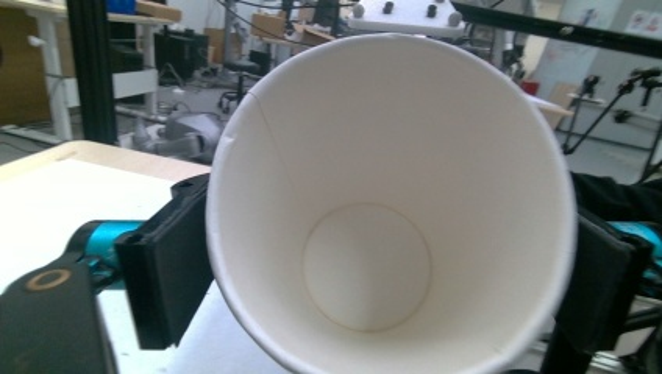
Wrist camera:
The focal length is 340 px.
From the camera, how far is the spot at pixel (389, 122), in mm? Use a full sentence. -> The spot at pixel (389, 122) has a depth from the camera of 97 millimetres.
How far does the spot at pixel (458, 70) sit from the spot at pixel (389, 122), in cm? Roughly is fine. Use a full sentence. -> The straight-line distance between the spot at pixel (389, 122) and the spot at pixel (458, 70) is 2 centimetres.
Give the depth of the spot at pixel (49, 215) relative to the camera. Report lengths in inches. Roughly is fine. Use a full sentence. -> The camera sees the spot at pixel (49, 215) at a depth of 15 inches.
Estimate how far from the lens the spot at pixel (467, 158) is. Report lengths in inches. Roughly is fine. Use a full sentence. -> The spot at pixel (467, 158) sits 4 inches from the camera.
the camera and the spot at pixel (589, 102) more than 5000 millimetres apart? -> no
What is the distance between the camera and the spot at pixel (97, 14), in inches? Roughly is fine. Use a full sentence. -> From where the picture was taken, the spot at pixel (97, 14) is about 41 inches away.
